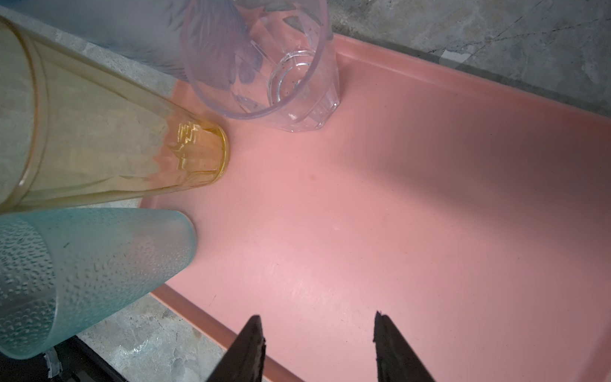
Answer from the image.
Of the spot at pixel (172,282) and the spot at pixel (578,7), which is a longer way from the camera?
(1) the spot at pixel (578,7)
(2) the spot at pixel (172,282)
(2) the spot at pixel (172,282)
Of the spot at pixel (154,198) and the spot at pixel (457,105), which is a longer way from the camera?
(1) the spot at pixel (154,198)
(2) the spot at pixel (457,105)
(1) the spot at pixel (154,198)
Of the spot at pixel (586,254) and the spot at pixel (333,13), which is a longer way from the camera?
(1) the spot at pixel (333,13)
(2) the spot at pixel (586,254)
(1) the spot at pixel (333,13)
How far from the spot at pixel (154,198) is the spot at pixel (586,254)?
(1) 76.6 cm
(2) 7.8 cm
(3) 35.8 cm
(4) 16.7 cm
(3) 35.8 cm
